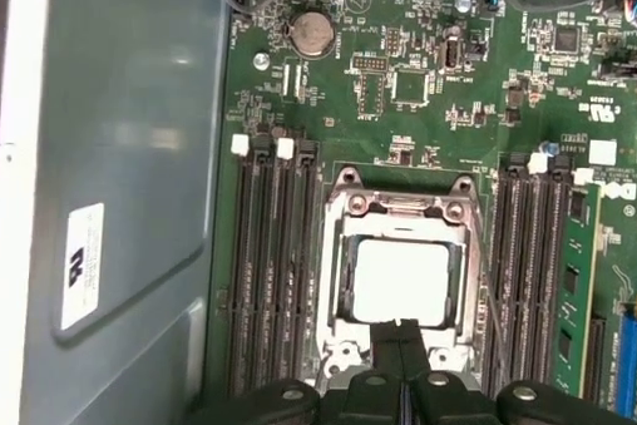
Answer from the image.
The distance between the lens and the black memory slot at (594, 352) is 9.2in.
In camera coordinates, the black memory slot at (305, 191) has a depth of 9.3in.
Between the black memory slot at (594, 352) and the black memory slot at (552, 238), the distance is 2.3in.
